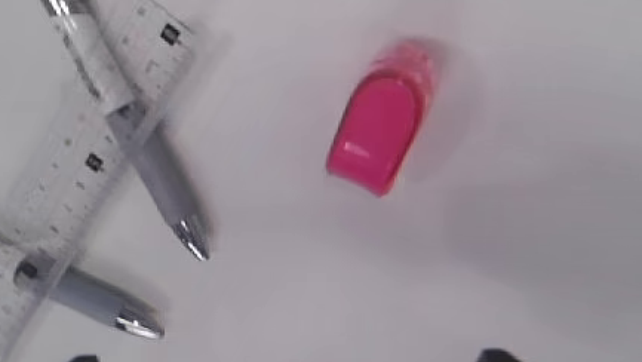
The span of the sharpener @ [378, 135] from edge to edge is 2.0 cm.
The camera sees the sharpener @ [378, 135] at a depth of 18.2 cm.
